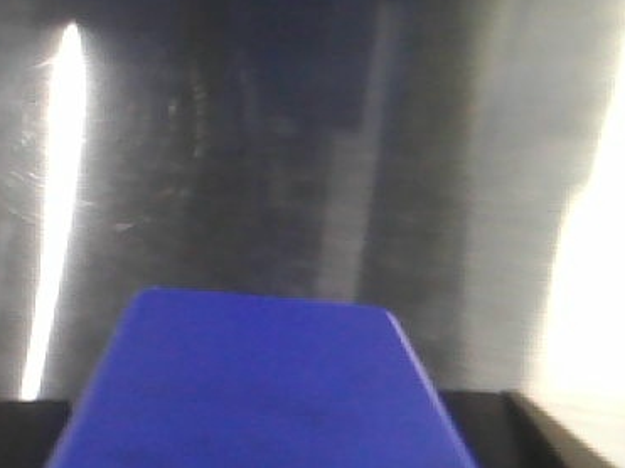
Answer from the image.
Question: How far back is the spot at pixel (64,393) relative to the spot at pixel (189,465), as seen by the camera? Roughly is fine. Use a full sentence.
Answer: Taking the spot at pixel (189,465) as the reference, the spot at pixel (64,393) is farther away by 174 mm.

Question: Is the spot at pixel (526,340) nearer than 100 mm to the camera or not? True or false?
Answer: False

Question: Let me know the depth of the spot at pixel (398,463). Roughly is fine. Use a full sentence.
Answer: From the viewpoint of this photo, the spot at pixel (398,463) is 78 mm away.

